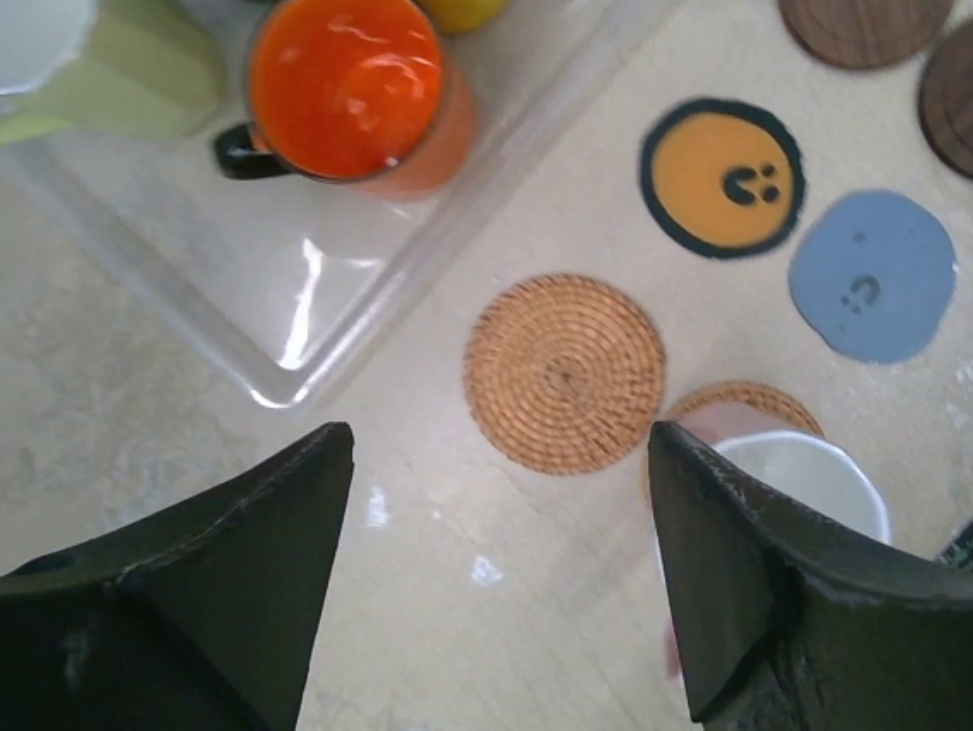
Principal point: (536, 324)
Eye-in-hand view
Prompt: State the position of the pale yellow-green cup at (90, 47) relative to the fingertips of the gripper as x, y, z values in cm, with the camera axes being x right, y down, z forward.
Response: [-17.1, -13.6, 11.8]

